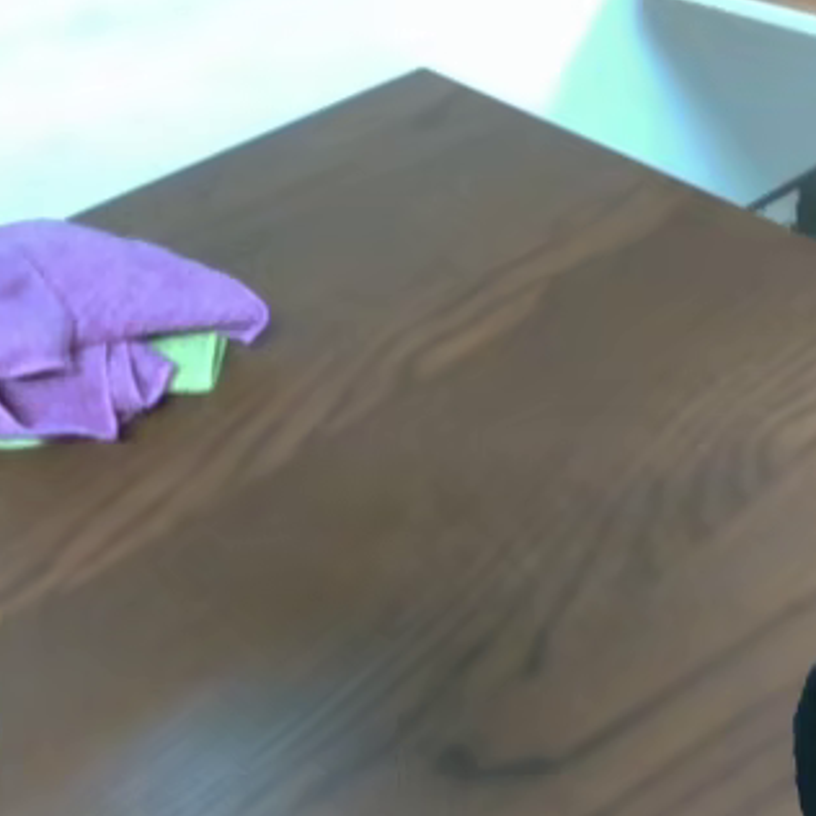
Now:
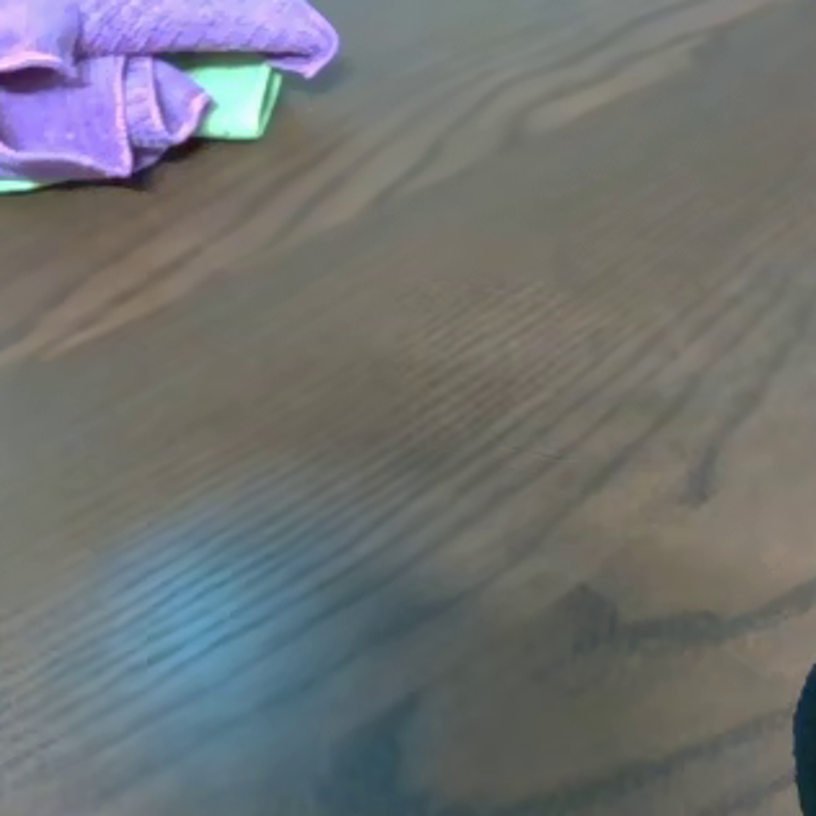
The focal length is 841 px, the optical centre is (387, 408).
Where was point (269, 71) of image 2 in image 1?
[217, 336]
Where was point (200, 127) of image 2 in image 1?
[166, 389]
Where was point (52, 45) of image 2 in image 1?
[56, 350]
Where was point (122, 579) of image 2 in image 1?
[136, 764]
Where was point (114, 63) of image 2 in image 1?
[100, 350]
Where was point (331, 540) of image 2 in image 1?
[282, 723]
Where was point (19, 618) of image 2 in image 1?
[64, 800]
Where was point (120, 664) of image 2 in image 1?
out of view
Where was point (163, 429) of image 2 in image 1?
[157, 644]
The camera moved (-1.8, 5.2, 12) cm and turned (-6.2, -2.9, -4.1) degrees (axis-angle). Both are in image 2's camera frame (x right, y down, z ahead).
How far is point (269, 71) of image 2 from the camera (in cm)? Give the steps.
In image 1: (217, 336)
Lens distortion: small
With the camera's turn undone = (217, 336) rotated by (6.2, 2.9, 4.1) degrees = (267, 234)
Disparity in y = 234 - 71 = 163 px
Pixels from centre = 234 - 408 = -174 px
Depth = (focal length * move down - pixels from centre * move ahead) / disparity = (841 * 5.2 - (-174) * 12) / 163 = (4373.2 - (-2088)) / 163 = 6461.2 / 163 = 39.6 cm
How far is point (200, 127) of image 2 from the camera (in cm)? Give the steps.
In image 1: (166, 389)
Lens distortion: small
With the camera's turn undone = (166, 389) rotated by (6.2, 2.9, 4.1) degrees = (214, 284)
Disparity in y = 284 - 127 = 157 px
Pixels from centre = 284 - 408 = -124 px
Depth = (focal length * move down - pixels from centre * move ahead) / disparity = (841 * 5.2 - (-124) * 12) / 157 = (4373.2 - (-1488)) / 157 = 5861.2 / 157 = 37.3 cm
